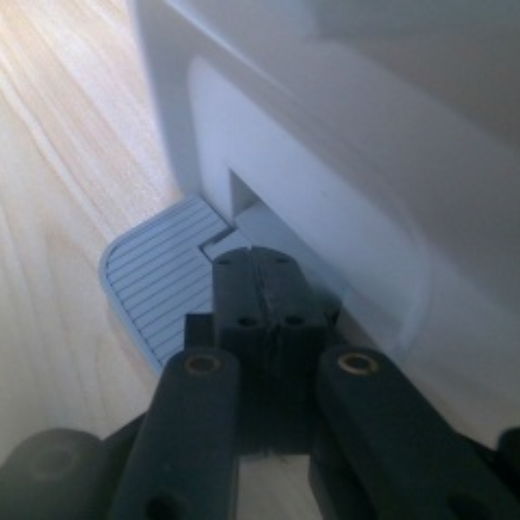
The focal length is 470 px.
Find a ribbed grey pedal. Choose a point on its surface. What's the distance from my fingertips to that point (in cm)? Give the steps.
Where the fingertips would meet: at (246, 287), depth ~ 11.2 cm
Ribbed grey pedal: at (154, 269), depth ~ 13.6 cm
Forward = object depth - fingertip depth = 13.6 - 11.2 = 2.4 cm
Right of the fingertips ~ -2.5 cm
Down from the fingertips ~ -0.4 cm
Distance = sqrt(forward**2 + right**2 + down**2) = sqrt(2.4**2 + (-2.5)**2 + (-0.4)**2) = 3.5 cm
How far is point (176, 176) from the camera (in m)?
0.152
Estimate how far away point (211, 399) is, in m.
0.064
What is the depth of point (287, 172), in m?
0.104
